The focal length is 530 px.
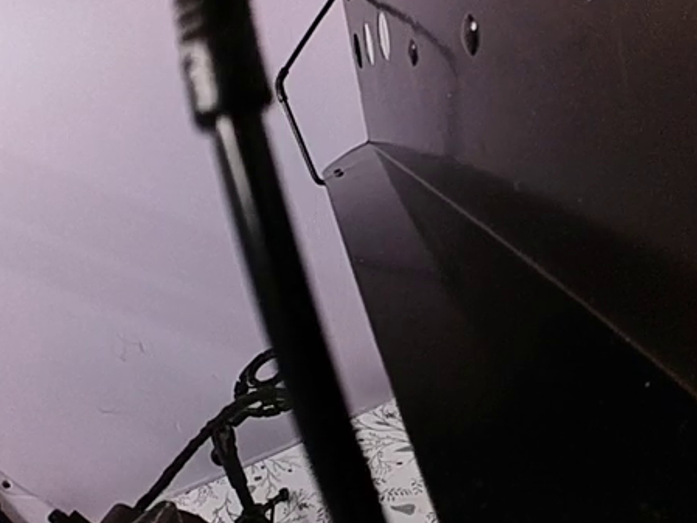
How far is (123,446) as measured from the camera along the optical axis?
2.331 feet

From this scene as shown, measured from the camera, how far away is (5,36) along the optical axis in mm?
533

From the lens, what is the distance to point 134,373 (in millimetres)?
702

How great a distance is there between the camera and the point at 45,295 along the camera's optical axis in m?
0.63

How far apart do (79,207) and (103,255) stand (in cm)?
7.1

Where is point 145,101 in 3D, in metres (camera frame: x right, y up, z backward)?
(-0.269, 0.208, -0.641)

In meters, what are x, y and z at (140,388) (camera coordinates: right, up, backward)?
(-0.302, -0.182, -0.710)

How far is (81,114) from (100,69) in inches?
2.45

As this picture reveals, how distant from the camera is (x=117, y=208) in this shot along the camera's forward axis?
2.143 feet

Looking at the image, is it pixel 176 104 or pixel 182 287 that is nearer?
pixel 176 104

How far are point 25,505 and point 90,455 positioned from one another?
19.43 inches

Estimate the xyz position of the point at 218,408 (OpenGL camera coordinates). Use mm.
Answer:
(-201, -224, -773)

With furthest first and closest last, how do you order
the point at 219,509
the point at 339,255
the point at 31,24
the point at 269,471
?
1. the point at 339,255
2. the point at 269,471
3. the point at 219,509
4. the point at 31,24

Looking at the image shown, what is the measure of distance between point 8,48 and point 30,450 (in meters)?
0.55

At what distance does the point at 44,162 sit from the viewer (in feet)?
1.95

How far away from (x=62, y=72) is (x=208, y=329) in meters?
0.41

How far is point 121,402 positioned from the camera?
0.70 m

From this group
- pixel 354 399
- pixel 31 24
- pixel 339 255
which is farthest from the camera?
pixel 354 399

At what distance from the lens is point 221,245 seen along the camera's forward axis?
2.399 ft

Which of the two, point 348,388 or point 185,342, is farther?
point 348,388

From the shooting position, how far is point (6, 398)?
0.62 meters

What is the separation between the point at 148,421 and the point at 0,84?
508 millimetres

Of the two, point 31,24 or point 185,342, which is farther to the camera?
point 185,342
